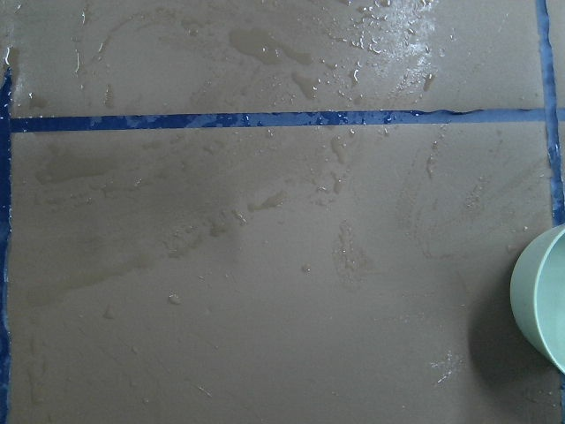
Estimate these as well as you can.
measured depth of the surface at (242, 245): 0.291 metres
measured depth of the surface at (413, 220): 0.298 metres
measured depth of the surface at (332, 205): 0.296 metres
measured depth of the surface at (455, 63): 0.306 metres
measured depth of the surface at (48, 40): 0.290 metres
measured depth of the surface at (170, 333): 0.285 metres
